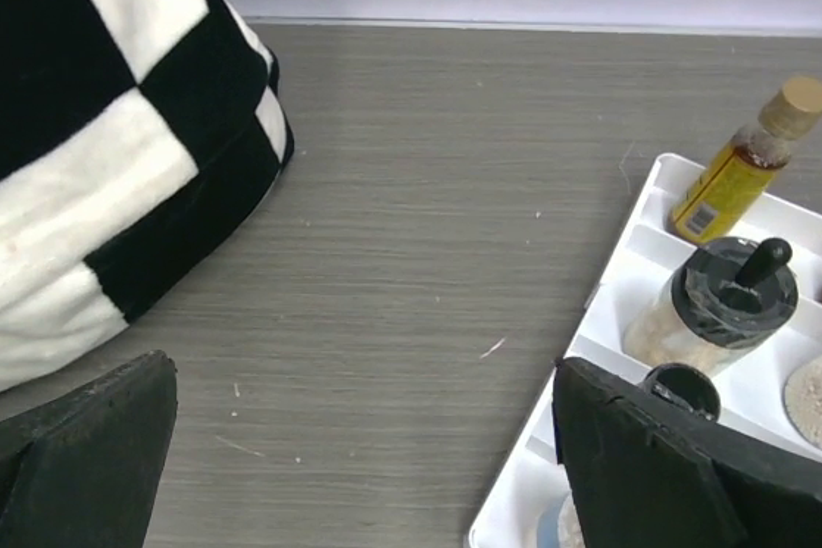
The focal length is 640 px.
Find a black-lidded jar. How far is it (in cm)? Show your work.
Pixel: (725, 303)
Edge pixels: (677, 268), (754, 345)
Span in pixels = sqrt((754 - 677)^2 + (345 - 268)^2) = 109 px
Physical span: about 5.9 cm
Depth = focal length * physical span / span in pixels = 640 * 5.9 / 109 = 34.6 cm
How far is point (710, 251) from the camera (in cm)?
36.8
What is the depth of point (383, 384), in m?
0.451
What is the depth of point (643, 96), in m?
0.566
